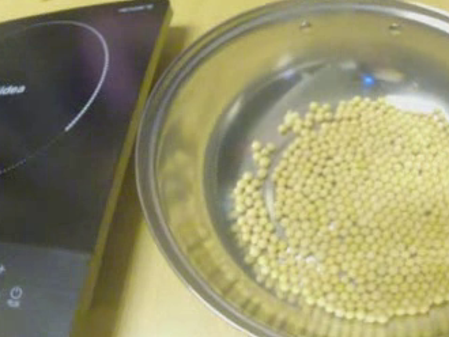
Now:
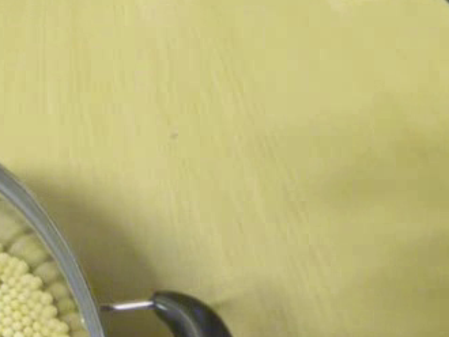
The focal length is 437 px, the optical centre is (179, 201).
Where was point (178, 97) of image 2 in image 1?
out of view
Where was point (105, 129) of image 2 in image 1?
out of view
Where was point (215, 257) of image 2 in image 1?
out of view
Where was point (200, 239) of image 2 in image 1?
out of view
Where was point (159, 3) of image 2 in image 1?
out of view
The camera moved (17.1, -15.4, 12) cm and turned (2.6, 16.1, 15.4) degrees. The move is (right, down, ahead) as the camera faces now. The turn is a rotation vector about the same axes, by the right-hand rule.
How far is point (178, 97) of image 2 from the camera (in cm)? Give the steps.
Match in image 1: out of view, so can't triangulate
Depth ≈ 27.6 cm
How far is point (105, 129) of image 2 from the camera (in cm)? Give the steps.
Match in image 1: out of view, so can't triangulate
Depth ≈ 27.0 cm
